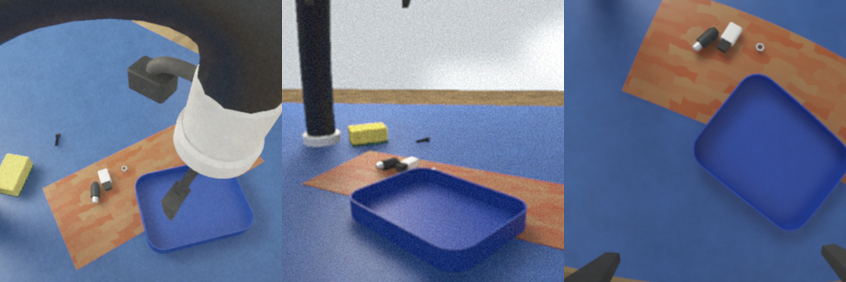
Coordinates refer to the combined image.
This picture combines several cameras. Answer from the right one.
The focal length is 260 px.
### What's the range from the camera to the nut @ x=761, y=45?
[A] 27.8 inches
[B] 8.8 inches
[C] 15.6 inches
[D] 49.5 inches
[C]

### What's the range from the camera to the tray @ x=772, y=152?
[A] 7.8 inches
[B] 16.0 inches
[B]

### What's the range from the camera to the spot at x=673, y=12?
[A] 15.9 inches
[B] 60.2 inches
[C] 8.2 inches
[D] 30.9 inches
[A]

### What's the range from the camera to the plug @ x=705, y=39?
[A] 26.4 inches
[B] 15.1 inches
[B]

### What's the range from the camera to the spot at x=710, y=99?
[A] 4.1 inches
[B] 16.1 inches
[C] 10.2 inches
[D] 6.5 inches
[B]

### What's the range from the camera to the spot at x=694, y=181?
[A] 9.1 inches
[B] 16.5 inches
[B]

